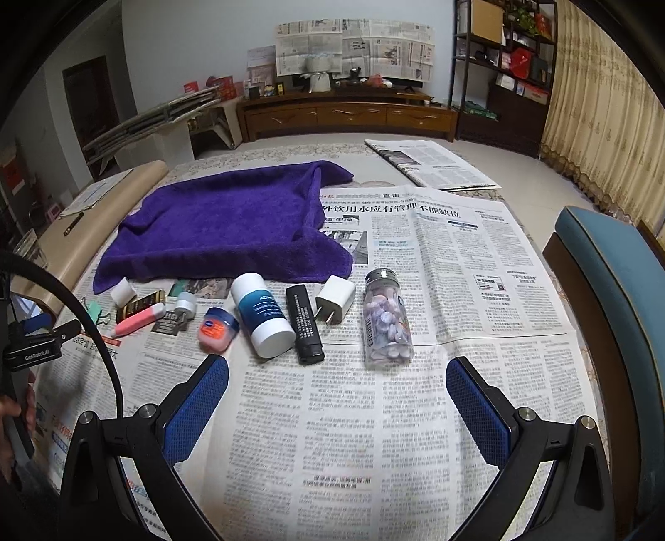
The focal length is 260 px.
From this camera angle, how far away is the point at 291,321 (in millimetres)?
227

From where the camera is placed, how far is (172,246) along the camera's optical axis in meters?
0.318

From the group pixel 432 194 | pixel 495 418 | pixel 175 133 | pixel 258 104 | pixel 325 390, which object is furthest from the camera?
pixel 258 104

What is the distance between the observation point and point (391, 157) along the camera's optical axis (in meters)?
0.472

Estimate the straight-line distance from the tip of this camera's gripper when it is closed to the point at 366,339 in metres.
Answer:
0.084

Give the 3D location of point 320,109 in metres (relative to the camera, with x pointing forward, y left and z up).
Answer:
(1.720, 0.140, 1.410)

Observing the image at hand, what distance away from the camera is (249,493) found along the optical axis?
135 millimetres

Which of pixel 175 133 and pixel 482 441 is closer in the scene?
pixel 482 441

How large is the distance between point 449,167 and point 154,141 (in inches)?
60.76

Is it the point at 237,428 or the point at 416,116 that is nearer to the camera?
the point at 237,428

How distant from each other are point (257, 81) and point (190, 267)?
8.011 feet

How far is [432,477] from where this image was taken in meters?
0.140

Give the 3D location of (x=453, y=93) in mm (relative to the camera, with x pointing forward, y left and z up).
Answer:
(1752, -1105, 1826)

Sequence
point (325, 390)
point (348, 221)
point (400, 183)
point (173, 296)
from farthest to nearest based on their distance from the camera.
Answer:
point (400, 183) → point (348, 221) → point (173, 296) → point (325, 390)

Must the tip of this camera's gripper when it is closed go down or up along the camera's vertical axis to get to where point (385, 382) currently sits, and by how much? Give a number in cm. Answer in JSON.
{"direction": "down", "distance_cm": 4.3}

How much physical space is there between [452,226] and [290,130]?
203.6 cm

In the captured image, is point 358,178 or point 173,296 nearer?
point 173,296

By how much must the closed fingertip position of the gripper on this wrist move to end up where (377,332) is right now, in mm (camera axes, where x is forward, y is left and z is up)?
(71, -30, -2)

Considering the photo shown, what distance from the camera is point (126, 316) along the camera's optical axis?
23.0 cm

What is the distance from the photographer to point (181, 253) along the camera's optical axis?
0.839 ft

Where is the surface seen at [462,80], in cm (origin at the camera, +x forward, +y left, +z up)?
(161.0, -117.1, 191.4)

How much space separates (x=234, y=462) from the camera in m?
0.151

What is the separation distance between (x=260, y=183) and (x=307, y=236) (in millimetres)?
215

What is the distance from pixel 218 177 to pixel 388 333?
1.289ft

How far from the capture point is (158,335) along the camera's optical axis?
8.88 inches

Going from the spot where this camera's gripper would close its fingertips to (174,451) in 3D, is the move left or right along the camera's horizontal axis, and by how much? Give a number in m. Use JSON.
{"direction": "left", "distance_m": 0.052}

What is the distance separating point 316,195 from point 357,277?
0.128 m
